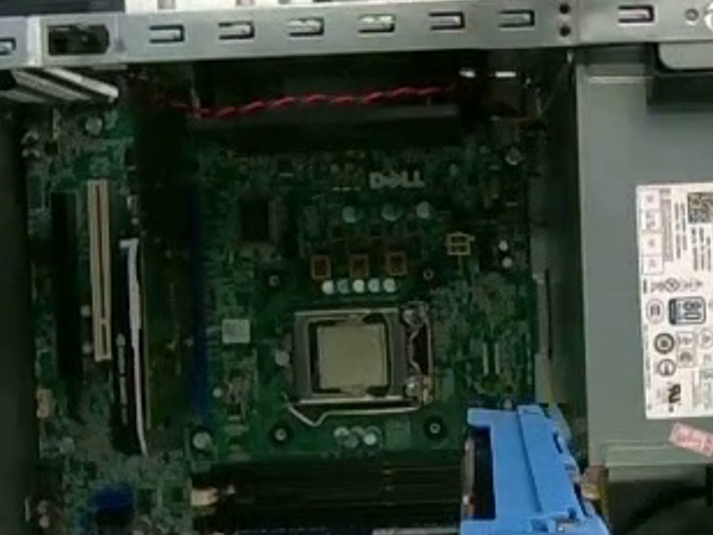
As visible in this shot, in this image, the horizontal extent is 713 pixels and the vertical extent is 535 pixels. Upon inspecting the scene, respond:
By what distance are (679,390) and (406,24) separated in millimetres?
148

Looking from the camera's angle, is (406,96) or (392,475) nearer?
(406,96)

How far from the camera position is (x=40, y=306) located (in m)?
0.467

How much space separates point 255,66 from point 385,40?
0.141 ft

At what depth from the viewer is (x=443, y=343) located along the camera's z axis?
0.442 metres

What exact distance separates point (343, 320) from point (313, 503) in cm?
8.9

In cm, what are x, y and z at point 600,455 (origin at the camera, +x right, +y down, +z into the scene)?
(8.1, 6.2, 29.7)

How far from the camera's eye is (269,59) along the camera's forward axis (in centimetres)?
29.3

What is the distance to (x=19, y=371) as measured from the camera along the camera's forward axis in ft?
1.495

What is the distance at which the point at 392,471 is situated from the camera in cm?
44.2

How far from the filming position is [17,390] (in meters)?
0.452

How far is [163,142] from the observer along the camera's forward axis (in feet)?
1.370

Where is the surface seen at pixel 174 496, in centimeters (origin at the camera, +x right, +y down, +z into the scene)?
(-8.7, 11.1, 45.9)

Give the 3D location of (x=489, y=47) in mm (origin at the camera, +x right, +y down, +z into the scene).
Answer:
(42, -69, 286)

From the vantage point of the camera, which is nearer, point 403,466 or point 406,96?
point 406,96

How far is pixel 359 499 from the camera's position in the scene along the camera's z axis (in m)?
0.442

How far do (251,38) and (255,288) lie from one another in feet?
0.591

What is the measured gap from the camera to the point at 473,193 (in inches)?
17.31

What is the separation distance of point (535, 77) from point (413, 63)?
0.078 metres

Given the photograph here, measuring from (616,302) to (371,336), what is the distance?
168mm

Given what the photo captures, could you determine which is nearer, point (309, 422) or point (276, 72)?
point (276, 72)
